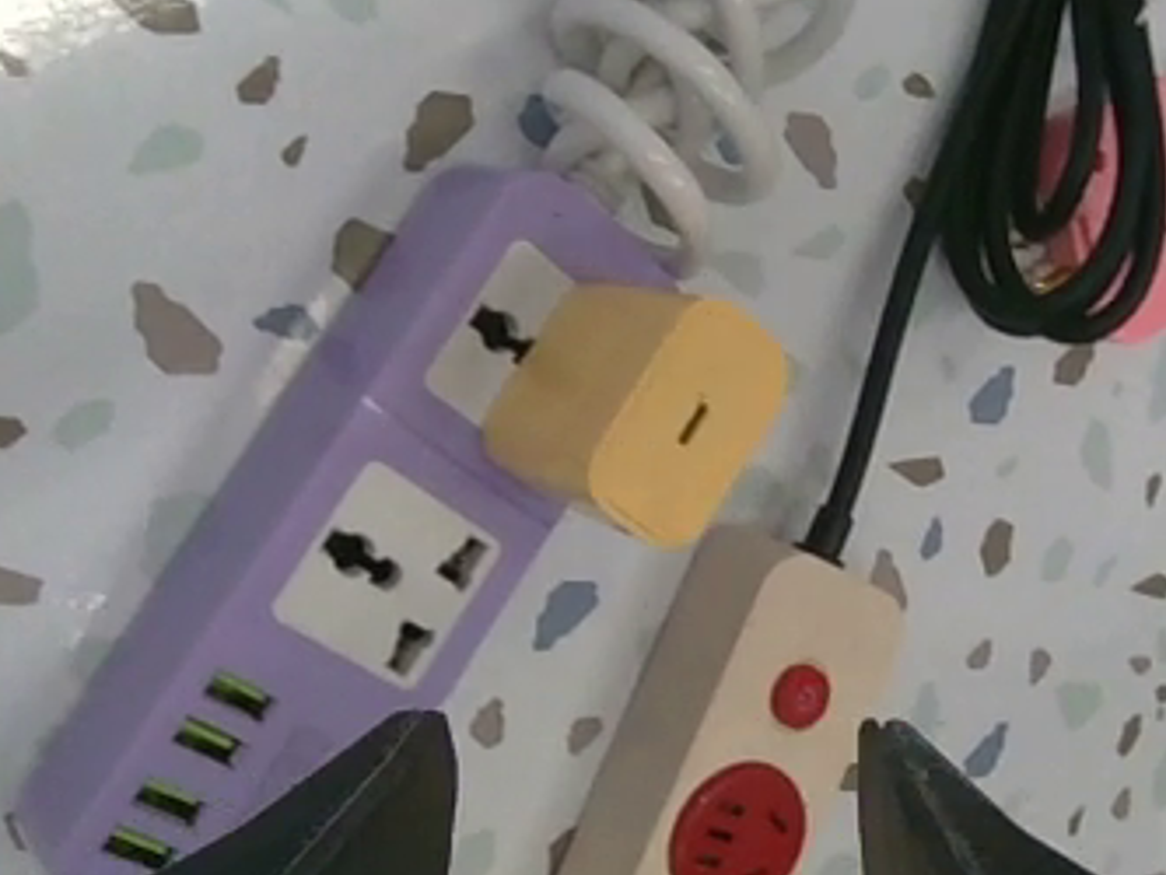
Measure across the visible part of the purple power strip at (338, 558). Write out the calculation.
True size ≈ 5.7 cm
Opposite edges: (226, 484), (474, 649)
Size in pixels = √((474 - 226)² + (649 - 484)²) = 298 px
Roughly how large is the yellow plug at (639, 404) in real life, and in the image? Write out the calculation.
True size ≈ 4.0 cm
Opposite edges: (580, 502), (703, 298)
Size in pixels = √((703 - 580)² + (502 - 298)²) = 238 px
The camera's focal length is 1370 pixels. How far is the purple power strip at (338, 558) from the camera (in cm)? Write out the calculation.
Depth = focal length × true size / size in pixels = 1370 × 5.7 / 298 = 26.2 cm
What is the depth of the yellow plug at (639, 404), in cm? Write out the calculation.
Depth = focal length × true size / size in pixels = 1370 × 4.0 / 238 = 23.0 cm
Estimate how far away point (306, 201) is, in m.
0.27
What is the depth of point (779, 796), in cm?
31.5
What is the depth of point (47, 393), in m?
0.25
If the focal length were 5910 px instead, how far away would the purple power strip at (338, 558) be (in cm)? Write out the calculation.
Depth = focal length × true size / size in pixels = 5910 × 5.7 / 298 = 113.0 cm
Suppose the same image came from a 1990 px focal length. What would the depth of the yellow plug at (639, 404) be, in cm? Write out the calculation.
Depth = focal length × true size / size in pixels = 1990 × 4.0 / 238 = 33.4 cm
